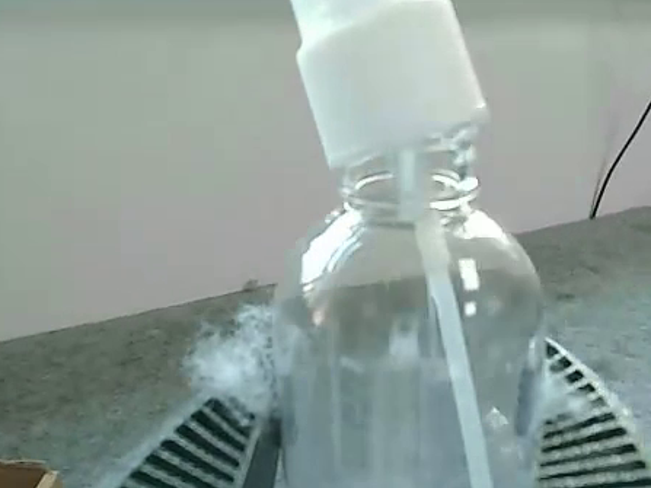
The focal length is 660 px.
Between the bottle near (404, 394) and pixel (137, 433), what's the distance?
30.0 cm.
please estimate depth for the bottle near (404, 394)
9.0 cm.
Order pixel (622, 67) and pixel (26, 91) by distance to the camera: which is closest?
Pixel (26, 91).
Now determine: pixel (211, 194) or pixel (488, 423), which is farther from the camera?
Pixel (211, 194).
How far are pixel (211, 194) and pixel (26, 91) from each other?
13.8 cm.
